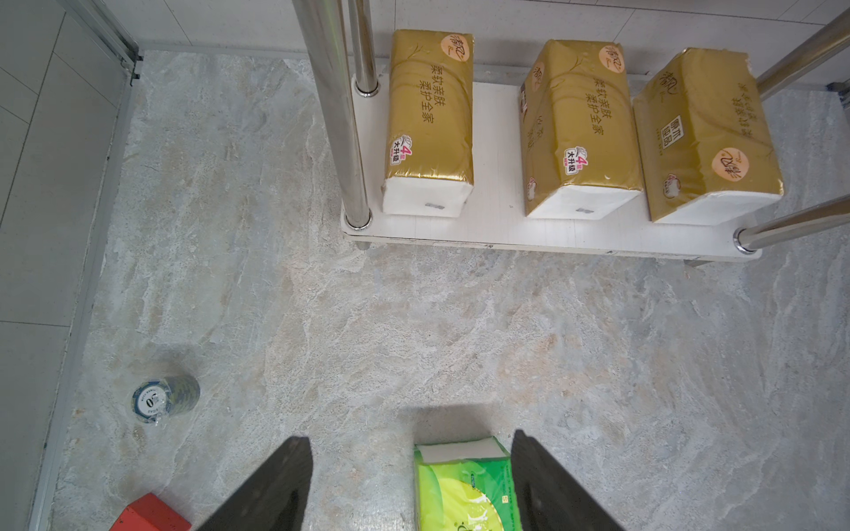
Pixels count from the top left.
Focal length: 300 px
Input: If the wrist camera were aimed at the gold wrapper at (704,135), which way should it pan to aim at the stowed gold pack at (429,139), left or right?
Output: Left.
Input: Which side of the gold wrapper, left or right from the camera's view, is farther from the green tissue pack at (465,478) for a hand to reach in?
Output: Right.
Input: If y coordinates were measured upward from the bottom edge of the photo, which of the gold wrapper or the green tissue pack at (465,478) would have the larger y?
Output: The gold wrapper.
